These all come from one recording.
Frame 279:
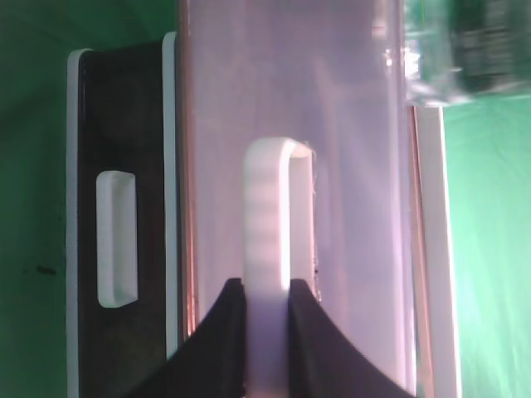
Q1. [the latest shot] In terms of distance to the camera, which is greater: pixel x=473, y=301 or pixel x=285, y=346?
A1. pixel x=473, y=301

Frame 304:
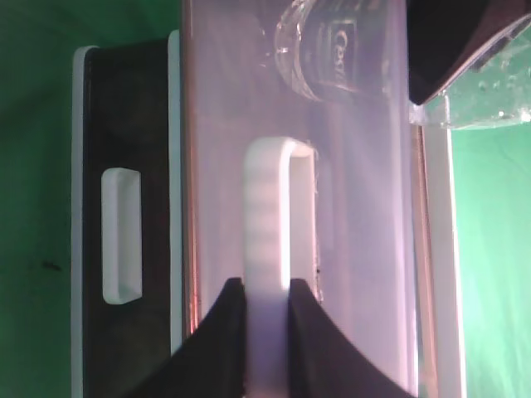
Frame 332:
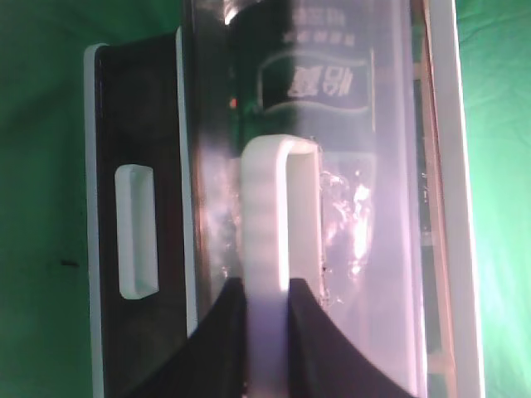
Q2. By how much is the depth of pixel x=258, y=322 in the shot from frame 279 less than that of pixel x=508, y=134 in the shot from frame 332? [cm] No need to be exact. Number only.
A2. 32

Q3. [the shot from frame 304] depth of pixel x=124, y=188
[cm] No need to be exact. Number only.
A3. 31

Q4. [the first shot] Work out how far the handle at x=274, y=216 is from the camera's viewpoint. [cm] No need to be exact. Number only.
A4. 10

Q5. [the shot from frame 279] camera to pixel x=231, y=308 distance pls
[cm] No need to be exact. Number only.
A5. 9

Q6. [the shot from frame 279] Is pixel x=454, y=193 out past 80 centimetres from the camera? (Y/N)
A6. N

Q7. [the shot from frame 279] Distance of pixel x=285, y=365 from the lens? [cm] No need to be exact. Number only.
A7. 10

